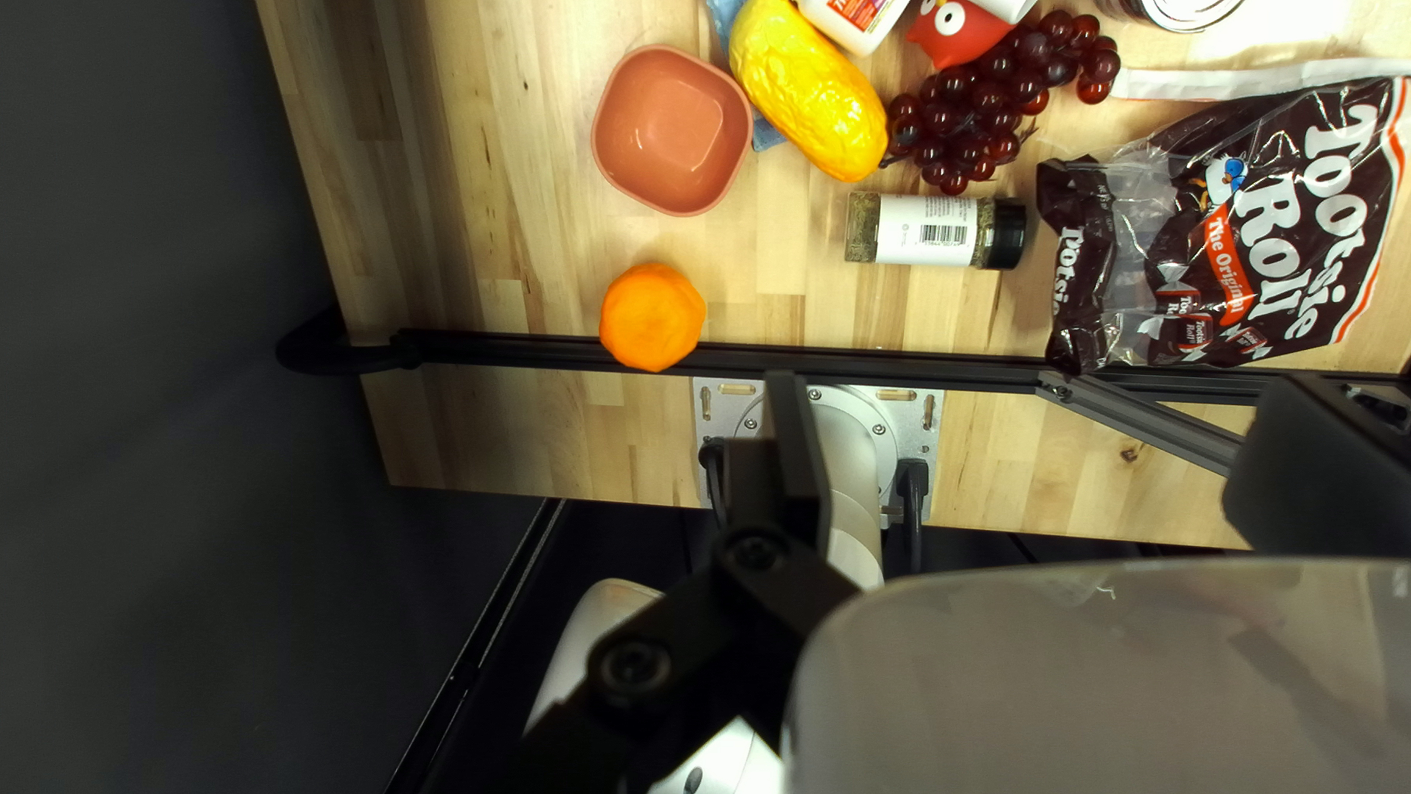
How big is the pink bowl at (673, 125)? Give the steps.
Actual size ≈ 9.4 cm
Edges: (636, 198), (705, 61)
Apparent size = √((705 - 636)² + (198 - 61)²) = 153 px
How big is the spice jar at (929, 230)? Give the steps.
Actual size ≈ 10.6 cm
Edges: (846, 226), (1024, 235)
Apparent size = √((1024 - 846)² + (235 - 226)²) = 178 px
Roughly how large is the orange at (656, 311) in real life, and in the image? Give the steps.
Actual size ≈ 7.1 cm
Edges: (612, 353), (689, 281)
Apparent size = √((689 - 612)² + (353 - 281)²) = 105 px
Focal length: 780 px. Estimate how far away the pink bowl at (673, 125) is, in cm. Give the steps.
Depth = focal length · actual size / apparent size = 780 · 9.4 / 153 = 47.9 cm
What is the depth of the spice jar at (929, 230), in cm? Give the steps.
Depth = focal length · actual size / apparent size = 780 · 10.6 / 178 = 46.4 cm
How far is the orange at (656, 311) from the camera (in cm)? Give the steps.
Depth = focal length · actual size / apparent size = 780 · 7.1 / 105 = 52.7 cm
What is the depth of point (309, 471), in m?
0.638
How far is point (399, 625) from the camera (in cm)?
77.4
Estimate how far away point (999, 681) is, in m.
0.068
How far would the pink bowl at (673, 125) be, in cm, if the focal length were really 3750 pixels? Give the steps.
Depth = focal length · actual size / apparent size = 3750 · 9.4 / 153 = 230.4 cm
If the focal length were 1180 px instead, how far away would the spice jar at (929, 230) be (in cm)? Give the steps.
Depth = focal length · actual size / apparent size = 1180 · 10.6 / 178 = 70.3 cm
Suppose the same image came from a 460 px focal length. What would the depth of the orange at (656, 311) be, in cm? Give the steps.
Depth = focal length · actual size / apparent size = 460 · 7.1 / 105 = 31.1 cm
